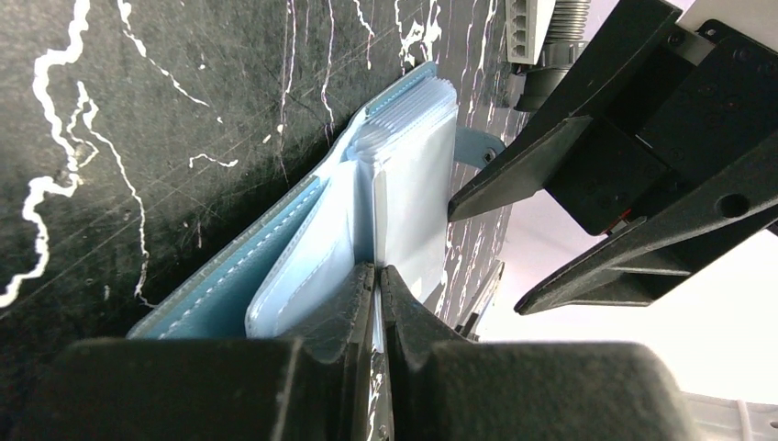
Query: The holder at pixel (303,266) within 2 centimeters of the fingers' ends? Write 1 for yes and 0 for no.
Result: 0
